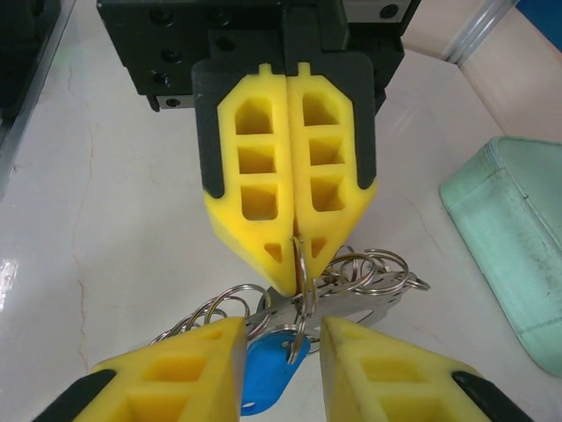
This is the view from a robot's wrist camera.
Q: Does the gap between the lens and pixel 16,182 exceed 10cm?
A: yes
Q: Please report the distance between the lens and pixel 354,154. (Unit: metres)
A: 0.101m
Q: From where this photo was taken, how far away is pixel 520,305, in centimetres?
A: 35.0cm
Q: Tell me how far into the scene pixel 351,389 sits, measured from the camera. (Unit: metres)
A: 0.059m
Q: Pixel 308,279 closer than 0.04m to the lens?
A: no
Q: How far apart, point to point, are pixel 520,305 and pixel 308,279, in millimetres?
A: 355mm
